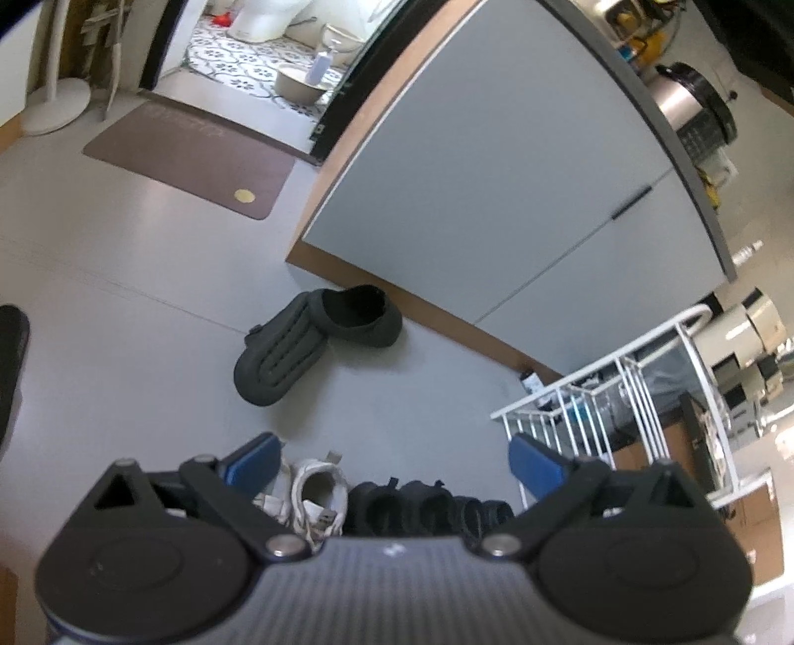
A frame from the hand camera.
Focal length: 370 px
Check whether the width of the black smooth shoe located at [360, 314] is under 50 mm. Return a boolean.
false
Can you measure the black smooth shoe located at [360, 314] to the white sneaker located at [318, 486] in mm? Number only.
359
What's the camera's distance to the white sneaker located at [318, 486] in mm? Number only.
555
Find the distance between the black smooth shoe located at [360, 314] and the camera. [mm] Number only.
756
